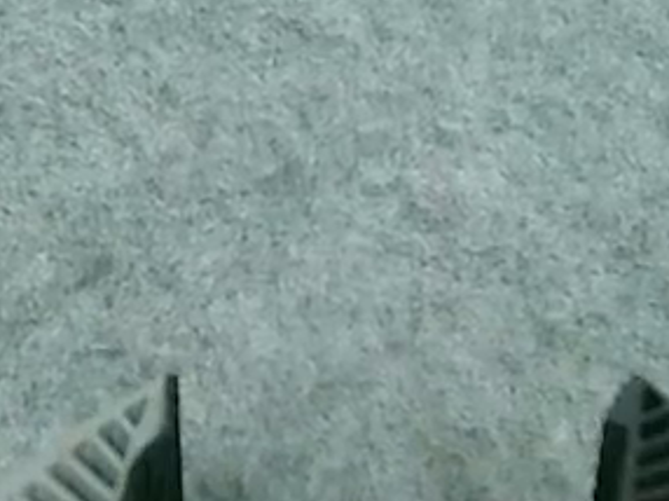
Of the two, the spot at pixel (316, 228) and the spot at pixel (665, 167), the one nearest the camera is the spot at pixel (316, 228).
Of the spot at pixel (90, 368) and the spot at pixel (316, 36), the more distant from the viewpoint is the spot at pixel (316, 36).
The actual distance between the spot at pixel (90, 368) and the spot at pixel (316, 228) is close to 5.8 cm.
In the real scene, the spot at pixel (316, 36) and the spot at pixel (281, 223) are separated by 5.2 cm, point to point.
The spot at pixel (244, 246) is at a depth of 20.8 cm.
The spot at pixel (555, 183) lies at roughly 25.5 cm from the camera.
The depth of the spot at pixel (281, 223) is 21.4 cm.
